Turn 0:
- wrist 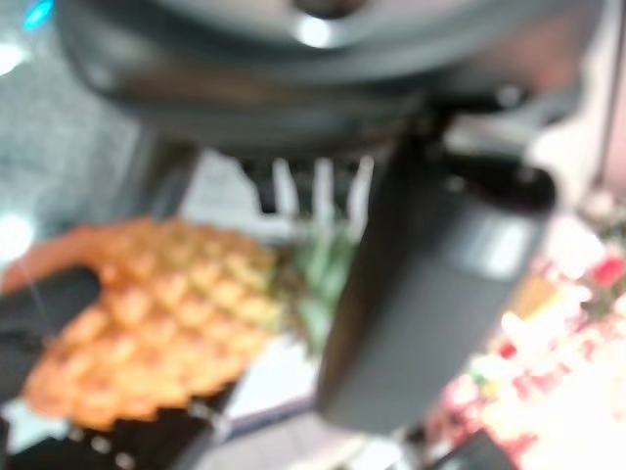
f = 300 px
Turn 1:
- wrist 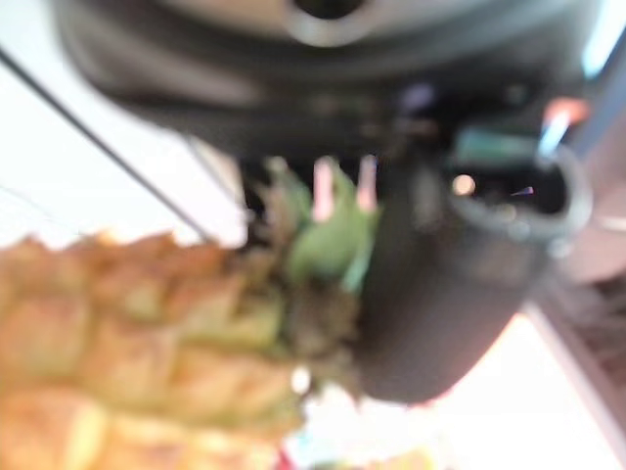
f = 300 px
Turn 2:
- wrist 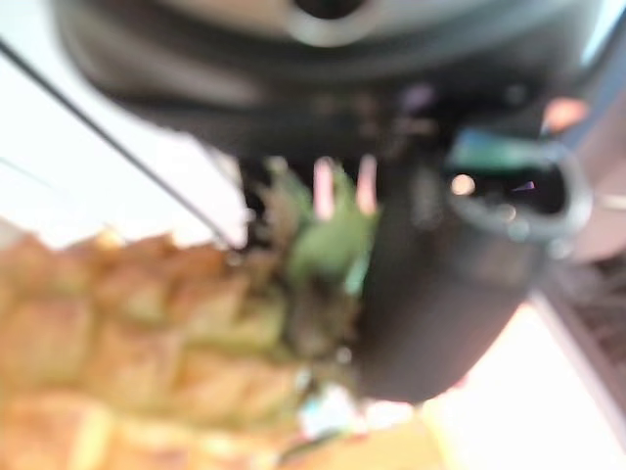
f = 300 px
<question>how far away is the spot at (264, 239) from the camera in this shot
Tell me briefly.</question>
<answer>The spot at (264, 239) is at a depth of 8.8 centimetres.</answer>
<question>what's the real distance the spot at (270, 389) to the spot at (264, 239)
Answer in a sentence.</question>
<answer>Measured in 3D, the distance from the spot at (270, 389) to the spot at (264, 239) is 4.0 centimetres.</answer>
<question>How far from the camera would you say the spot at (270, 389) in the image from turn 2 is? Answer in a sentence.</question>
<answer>The camera sees the spot at (270, 389) in the image from turn 2 at a depth of 7.0 centimetres.</answer>
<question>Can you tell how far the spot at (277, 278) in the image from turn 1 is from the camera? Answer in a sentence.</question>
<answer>The distance between the lens and the spot at (277, 278) in the image from turn 1 is 7.5 centimetres.</answer>
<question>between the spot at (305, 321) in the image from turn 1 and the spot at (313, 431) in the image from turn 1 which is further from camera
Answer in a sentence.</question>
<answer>Comparing the spot at (305, 321) in the image from turn 1 with the spot at (313, 431) in the image from turn 1, the object at greater depth is the spot at (313, 431) in the image from turn 1.</answer>
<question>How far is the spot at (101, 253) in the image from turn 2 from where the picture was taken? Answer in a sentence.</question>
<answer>The spot at (101, 253) in the image from turn 2 has a depth from the camera of 6.2 centimetres.</answer>
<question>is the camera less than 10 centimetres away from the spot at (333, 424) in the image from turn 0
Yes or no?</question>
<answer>yes</answer>
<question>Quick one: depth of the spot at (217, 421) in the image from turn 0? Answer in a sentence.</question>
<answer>From where the picture was taken, the spot at (217, 421) in the image from turn 0 is about 15.5 centimetres away.</answer>
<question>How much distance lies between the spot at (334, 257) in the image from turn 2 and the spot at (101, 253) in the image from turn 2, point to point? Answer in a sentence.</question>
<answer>The distance separating the spot at (334, 257) in the image from turn 2 and the spot at (101, 253) in the image from turn 2 is roughly 5.2 centimetres.</answer>
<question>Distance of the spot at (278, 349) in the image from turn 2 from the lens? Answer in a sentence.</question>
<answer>The camera sees the spot at (278, 349) in the image from turn 2 at a depth of 7.3 centimetres.</answer>
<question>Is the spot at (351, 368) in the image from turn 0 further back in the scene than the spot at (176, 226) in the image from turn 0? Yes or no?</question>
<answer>no</answer>
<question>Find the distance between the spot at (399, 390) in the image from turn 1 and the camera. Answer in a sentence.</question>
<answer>Measured from the camera, the spot at (399, 390) in the image from turn 1 is 6.1 centimetres away.</answer>
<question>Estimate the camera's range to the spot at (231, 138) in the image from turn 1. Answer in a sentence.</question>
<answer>Seen from the camera, the spot at (231, 138) in the image from turn 1 lies at a depth of 6.0 centimetres.</answer>
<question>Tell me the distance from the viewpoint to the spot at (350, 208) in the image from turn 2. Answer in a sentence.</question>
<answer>The spot at (350, 208) in the image from turn 2 sits 8.0 centimetres from the camera.</answer>
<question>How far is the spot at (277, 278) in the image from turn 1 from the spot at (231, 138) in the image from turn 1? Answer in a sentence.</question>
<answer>Measured point to point, the spot at (277, 278) in the image from turn 1 and the spot at (231, 138) in the image from turn 1 are 3.4 centimetres apart.</answer>
